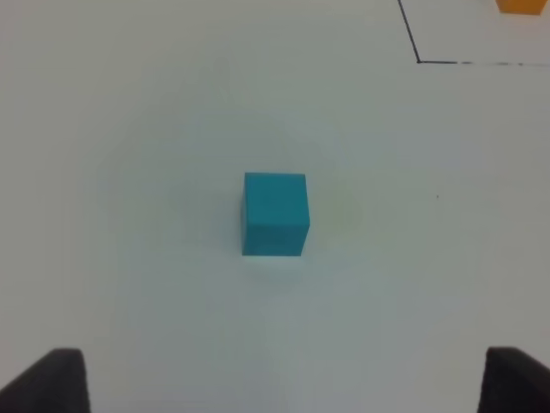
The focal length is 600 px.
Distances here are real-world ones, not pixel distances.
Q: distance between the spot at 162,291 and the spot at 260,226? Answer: 2.9in.
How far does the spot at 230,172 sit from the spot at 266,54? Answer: 5.1in.
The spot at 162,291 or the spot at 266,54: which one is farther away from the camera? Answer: The spot at 266,54.
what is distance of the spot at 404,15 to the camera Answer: 22.0in.
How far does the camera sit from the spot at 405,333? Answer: 14.8in.
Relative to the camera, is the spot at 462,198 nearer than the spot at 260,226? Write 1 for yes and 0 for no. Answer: 0
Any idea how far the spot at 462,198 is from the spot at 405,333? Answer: 4.8in.
